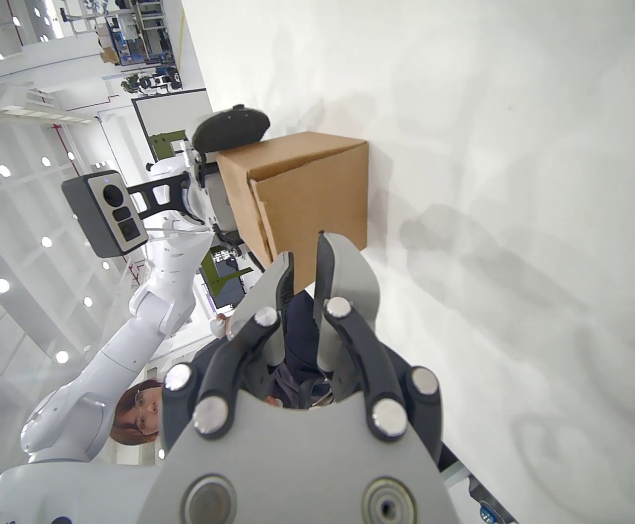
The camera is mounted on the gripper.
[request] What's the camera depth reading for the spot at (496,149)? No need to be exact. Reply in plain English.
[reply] In camera coordinates, the spot at (496,149) has a depth of 8 centimeters.
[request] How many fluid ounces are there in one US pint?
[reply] 16 fluid ounces
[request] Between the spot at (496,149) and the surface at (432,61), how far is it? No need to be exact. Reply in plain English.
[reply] The Euclidean distance from the surface at (432,61) to the spot at (496,149) measures 5 centimeters.
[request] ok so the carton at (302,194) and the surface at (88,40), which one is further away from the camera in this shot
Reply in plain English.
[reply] Of the two, the carton at (302,194) and the surface at (88,40), the farther is the surface at (88,40).
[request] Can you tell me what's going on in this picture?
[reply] A robot gripper points toward a brown box on a white surface, with another white robot arm, a person and a bright indoor workspace in view on the left.
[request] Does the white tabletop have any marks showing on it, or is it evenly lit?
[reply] Soft grey shadows fall across it
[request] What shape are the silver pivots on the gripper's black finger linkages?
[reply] They are round, like small discs.
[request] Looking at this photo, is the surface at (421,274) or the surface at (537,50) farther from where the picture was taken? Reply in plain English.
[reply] Of the surface at (421,274) and the surface at (537,50), the one with the larger depth is the surface at (421,274).
